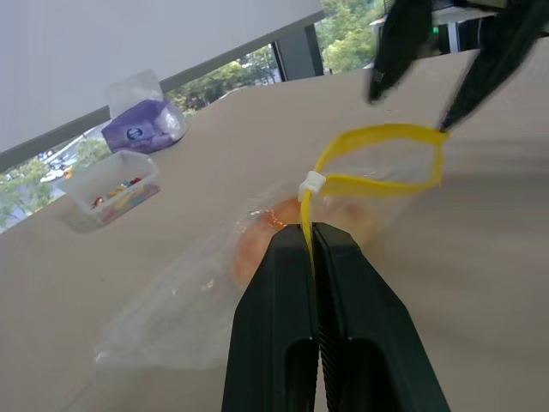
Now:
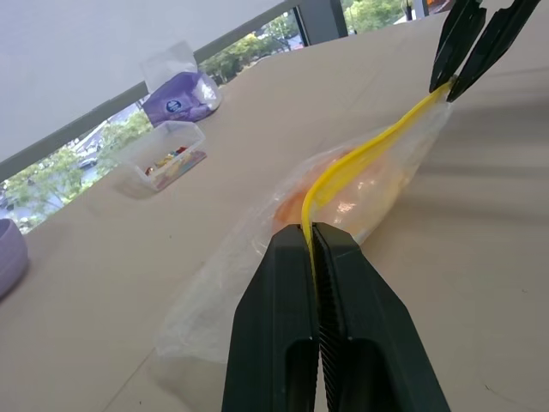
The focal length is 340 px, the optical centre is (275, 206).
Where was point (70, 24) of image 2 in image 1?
[43, 41]
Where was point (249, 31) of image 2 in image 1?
[233, 58]
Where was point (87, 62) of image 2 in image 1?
[58, 79]
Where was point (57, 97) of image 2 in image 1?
[22, 113]
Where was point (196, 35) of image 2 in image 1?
[177, 60]
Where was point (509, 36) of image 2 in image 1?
moved
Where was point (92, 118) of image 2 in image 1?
[58, 136]
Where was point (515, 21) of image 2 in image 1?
moved
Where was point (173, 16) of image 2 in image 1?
[154, 40]
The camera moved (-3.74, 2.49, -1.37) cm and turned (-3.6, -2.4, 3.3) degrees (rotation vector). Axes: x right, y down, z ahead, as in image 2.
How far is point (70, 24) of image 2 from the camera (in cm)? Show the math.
Same point in image 1: (43, 41)
Lens distortion: too large to triangulate
Depth ~ 65.6 cm
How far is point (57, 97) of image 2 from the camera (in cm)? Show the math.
Same point in image 1: (22, 113)
Lens distortion: too large to triangulate
Depth ~ 66.3 cm
